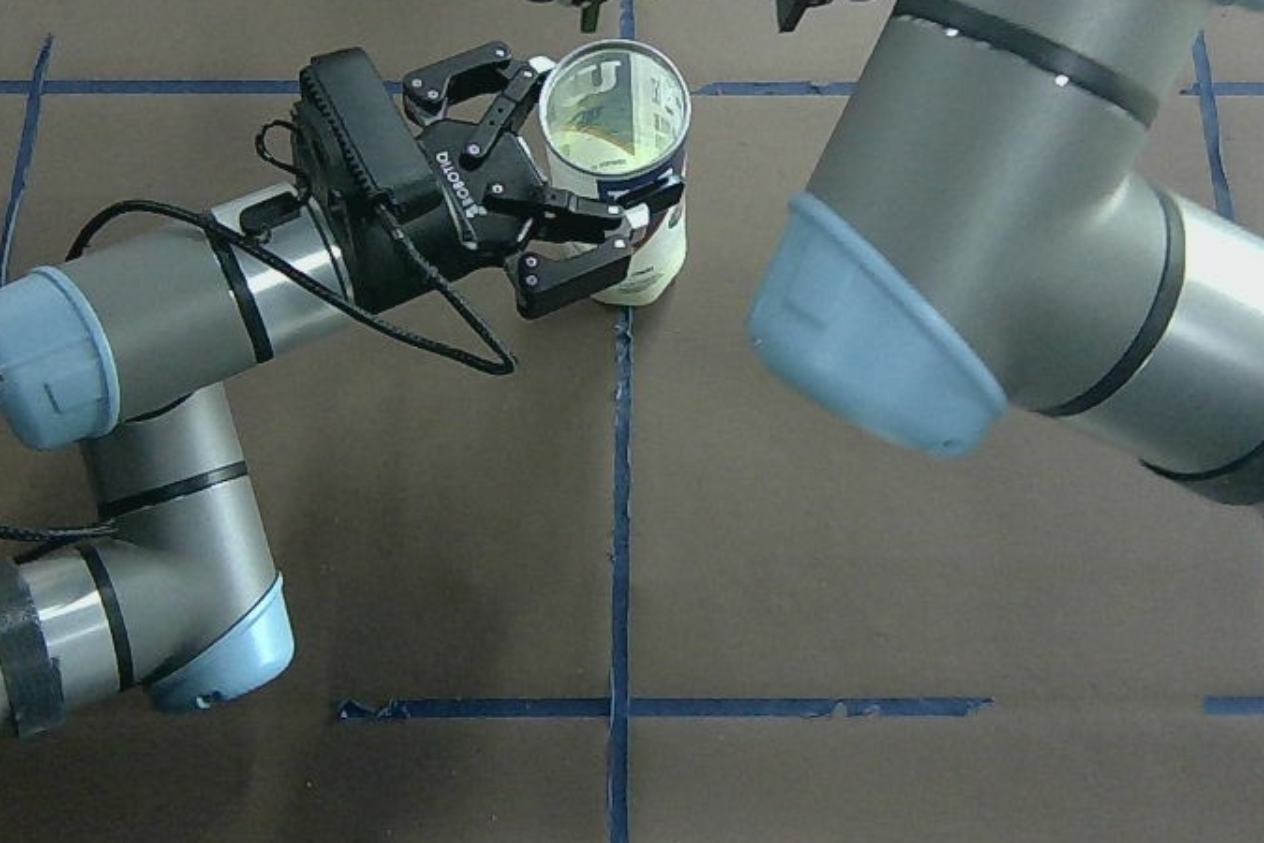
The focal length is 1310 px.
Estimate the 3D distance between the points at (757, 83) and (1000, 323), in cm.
57.8
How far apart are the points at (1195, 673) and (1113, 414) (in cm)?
49.1
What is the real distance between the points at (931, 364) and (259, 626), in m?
0.450
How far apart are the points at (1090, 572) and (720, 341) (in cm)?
26.3
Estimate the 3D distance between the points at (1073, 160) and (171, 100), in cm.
71.6
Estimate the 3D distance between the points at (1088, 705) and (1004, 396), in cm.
49.5
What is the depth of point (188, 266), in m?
0.571
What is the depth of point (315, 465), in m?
0.803
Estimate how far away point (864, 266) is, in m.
0.333
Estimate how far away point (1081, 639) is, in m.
0.770
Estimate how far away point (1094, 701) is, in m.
0.759
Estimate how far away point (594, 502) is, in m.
0.795
